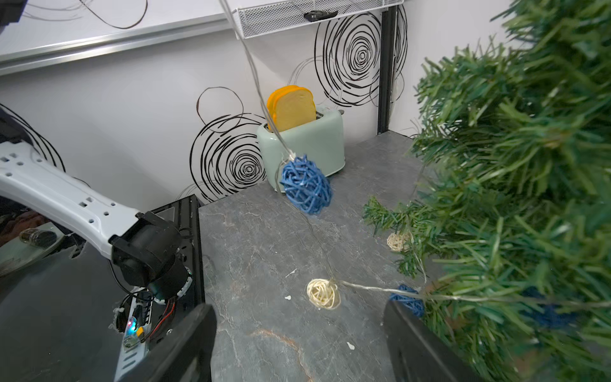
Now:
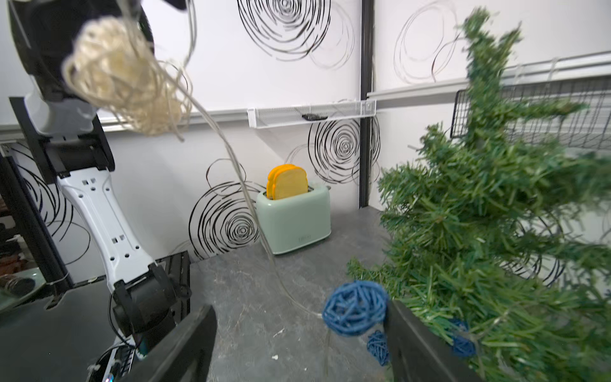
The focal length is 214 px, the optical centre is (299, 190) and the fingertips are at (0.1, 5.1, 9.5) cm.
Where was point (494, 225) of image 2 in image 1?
out of view
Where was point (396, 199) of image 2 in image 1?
[450, 111]
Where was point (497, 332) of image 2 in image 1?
out of view
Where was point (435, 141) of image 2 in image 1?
out of view
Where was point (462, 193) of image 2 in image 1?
[607, 82]
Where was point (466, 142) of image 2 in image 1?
out of view
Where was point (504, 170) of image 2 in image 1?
out of view
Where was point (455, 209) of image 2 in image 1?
[589, 117]
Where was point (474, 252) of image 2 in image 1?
[608, 199]
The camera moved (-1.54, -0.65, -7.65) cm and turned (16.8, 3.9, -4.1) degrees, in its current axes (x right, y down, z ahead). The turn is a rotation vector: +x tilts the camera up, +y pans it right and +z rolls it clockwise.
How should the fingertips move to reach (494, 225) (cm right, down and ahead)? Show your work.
In image 1: out of view, so can't triangulate
Depth by eye ≈ 18.2 cm
Right of the camera ≈ 16.7 cm
Down from the camera ≈ 2.8 cm
Offset = (right, down, depth) - fingertips = (16.7, 2.8, 18.2) - (0.1, 5.1, 9.5) = (16.6, -2.3, 8.7) cm
Would the fingertips close on that exact spot? no
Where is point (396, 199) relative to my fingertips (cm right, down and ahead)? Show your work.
In image 1: (450, 111)
Lens distortion: small
With the camera's turn undone = (450, 111) rotated by (-16.8, -3.9, 4.1) degrees = (425, 188)
Parallax in x = 425 - 396 = 29 px
Pixels from centre = 425 - 299 = 126 px
Depth = (focal length · move right - pixels from centre · move ahead) / parallax = (214 · (-1.54) - 126 · (-7.65)) / 29 = (-329.56 - (-963.9)) / 29 = 634.34 / 29 = 21.9 cm
Right of the camera = (x - centre x) · depth / focal length = (396 - 299) · 21.9 / 214 = 9.9 cm
Down from the camera = (y - centre y) · depth / focal length = (199 - 190) · 21.9 / 214 = 0.9 cm
Offset = (right, down, depth) - fingertips = (9.9, 0.9, 21.9) - (0.1, 5.1, 9.5) = (9.8, -4.2, 12.4) cm
Would the fingertips close on that exact spot? no
